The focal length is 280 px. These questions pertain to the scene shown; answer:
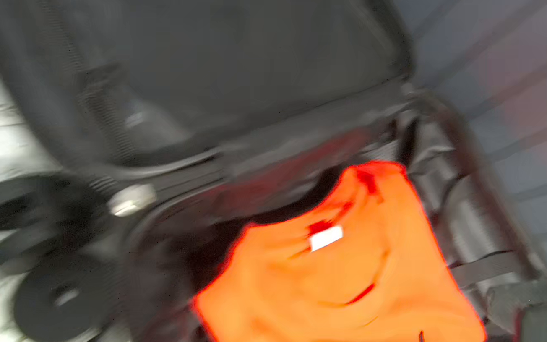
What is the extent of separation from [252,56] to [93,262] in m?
0.190

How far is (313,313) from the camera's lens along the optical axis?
21.2 cm

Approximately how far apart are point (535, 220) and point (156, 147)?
444 millimetres

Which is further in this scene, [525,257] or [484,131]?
[484,131]

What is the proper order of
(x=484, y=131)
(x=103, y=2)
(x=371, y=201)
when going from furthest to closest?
(x=484, y=131)
(x=371, y=201)
(x=103, y=2)

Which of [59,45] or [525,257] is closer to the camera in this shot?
[59,45]

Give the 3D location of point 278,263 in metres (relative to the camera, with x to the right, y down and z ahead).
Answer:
(0.004, 0.069, 0.217)

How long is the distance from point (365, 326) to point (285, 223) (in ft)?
0.356

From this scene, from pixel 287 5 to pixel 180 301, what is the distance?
0.886ft

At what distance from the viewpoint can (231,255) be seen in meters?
0.195

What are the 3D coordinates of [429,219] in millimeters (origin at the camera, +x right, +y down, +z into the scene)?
(187, 55, 330)

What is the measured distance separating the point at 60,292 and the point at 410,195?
0.312m

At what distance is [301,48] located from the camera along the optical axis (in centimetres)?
28.0

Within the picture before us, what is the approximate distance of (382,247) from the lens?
0.267 metres

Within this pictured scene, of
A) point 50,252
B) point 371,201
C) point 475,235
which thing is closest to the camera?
point 50,252

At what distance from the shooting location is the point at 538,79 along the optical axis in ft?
0.980

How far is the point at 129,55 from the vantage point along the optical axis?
19.8 cm

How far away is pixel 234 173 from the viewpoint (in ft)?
0.566

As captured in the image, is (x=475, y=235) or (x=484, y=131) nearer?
(x=475, y=235)

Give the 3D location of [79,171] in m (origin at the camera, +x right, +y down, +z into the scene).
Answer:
(-0.101, 0.001, 0.150)

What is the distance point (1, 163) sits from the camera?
0.709 ft

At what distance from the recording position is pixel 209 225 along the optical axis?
19.0 cm
